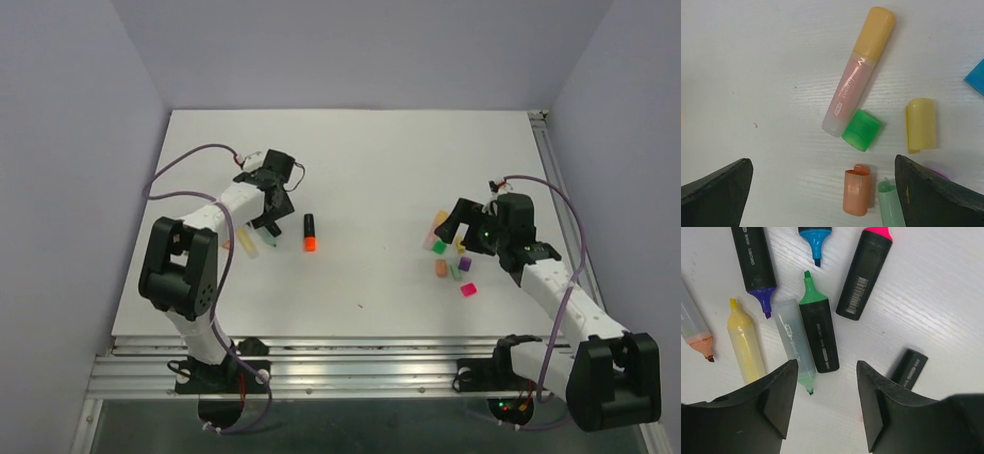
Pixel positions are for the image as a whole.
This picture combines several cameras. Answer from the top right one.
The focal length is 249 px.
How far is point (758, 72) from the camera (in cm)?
28.6
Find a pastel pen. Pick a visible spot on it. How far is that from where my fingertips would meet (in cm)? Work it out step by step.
Where the fingertips would meet: pixel (822, 162), depth ≈ 14.9 cm
Pastel pen: pixel (845, 97), depth ≈ 22.1 cm
Forward = object depth − fingertip depth = 22.1 − 14.9 = 7.2 cm
Right of the fingertips ≈ 1.8 cm
Down from the fingertips ≈ -4.8 cm
Total distance = √(forward² + right² + down²) = √(7.2² + 1.8² + (-4.8)²) = 8.8 cm
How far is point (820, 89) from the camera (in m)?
0.249
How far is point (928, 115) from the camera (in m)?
0.189
